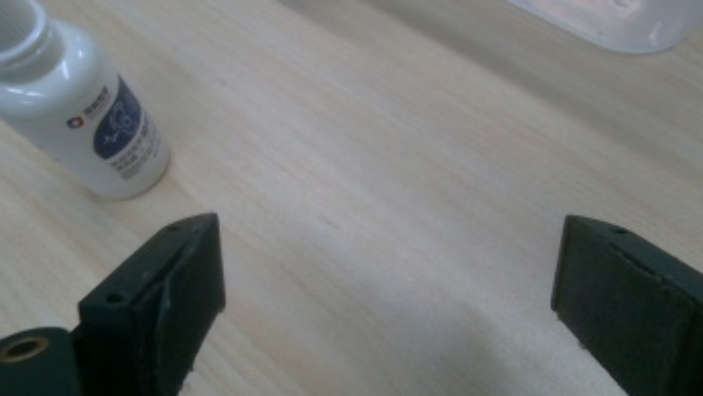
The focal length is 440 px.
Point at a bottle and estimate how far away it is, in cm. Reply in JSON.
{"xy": [70, 96], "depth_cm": 10.8}
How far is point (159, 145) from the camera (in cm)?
14.6
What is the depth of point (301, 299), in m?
0.135
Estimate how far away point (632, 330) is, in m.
0.074
